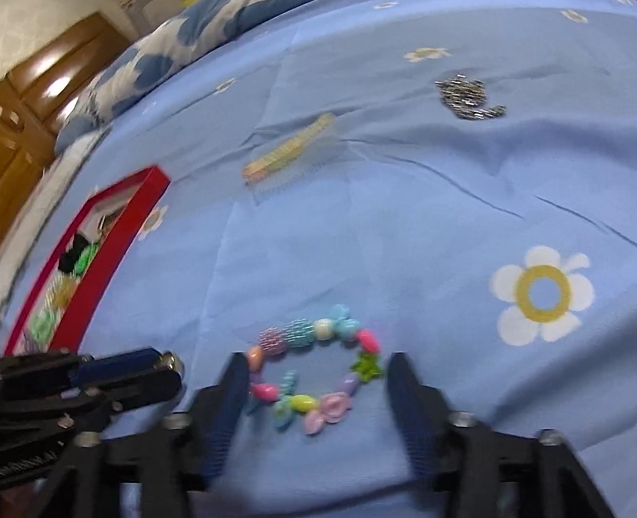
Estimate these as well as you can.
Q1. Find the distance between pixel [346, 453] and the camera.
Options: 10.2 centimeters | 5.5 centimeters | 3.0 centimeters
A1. 10.2 centimeters

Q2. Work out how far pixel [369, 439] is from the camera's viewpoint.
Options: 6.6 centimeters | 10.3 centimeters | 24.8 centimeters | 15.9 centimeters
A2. 10.3 centimeters

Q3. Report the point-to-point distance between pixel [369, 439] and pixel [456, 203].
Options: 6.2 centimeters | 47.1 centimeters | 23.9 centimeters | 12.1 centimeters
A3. 12.1 centimeters

